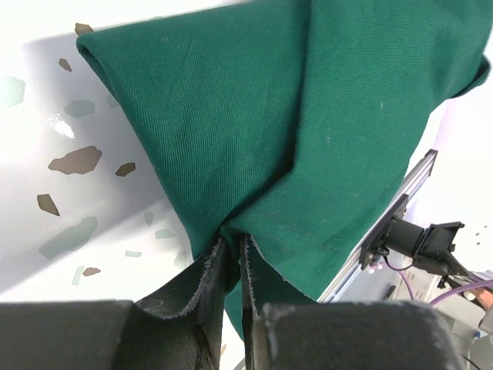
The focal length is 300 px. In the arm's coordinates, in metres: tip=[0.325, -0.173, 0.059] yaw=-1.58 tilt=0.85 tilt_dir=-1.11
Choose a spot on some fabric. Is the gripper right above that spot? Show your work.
Fabric: at (278, 113)
Going straight down, the gripper lands at: (234, 237)
Error right in the image ~ 0.037 m
Error up in the image ~ 0.053 m
Image right, in the arm's axes = (cos(yaw), sin(yaw)) = (cos(-1.58), sin(-1.58)) = (-0.009, -1.000)
Image up, in the arm's axes = (-sin(yaw), cos(yaw)) = (1.000, -0.009)
Move = error right * image right + error up * image up = 0.037 * (-0.009, -1.000) + 0.053 * (1.000, -0.009) = (0.053, -0.037) m
Goal = tip + move = (0.325, -0.173) + (0.053, -0.037) = (0.378, -0.210) m
Length of the move = sqrt(0.053**2 + (-0.037)**2) = 0.065 m
Lined up (within 0.02 m)? 0.065 >= 0.02, so no
